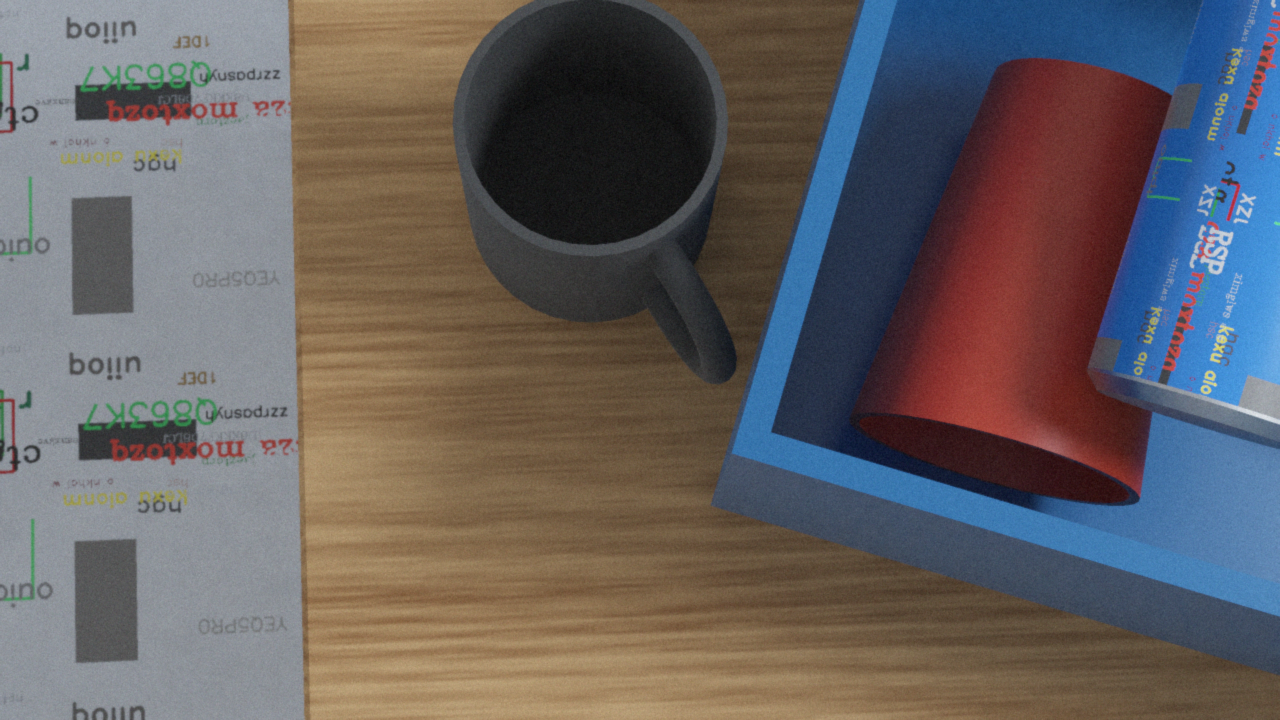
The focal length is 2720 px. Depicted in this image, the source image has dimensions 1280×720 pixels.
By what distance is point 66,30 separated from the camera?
1576mm

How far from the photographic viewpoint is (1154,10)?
0.83 meters

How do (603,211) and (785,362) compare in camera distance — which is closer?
(785,362)

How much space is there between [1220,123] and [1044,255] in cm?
7.0

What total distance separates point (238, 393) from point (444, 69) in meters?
0.74

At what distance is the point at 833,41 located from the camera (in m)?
0.83

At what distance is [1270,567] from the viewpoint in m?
0.80

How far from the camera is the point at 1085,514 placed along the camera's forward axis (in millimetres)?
806

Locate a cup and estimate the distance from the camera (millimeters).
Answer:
[1024, 292], 736 millimeters

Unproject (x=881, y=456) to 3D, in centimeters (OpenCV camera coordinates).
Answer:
(7.2, 2.9, 80.7)

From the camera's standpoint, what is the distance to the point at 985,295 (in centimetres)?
73.9

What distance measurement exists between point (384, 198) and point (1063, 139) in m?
0.21

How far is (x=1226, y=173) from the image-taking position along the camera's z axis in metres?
0.69

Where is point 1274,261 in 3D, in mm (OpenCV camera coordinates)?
(158, -25, 679)

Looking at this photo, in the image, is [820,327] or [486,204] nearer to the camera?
[486,204]

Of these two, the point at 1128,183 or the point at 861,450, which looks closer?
the point at 1128,183

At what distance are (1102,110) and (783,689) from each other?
19.2cm

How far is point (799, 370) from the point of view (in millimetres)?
811
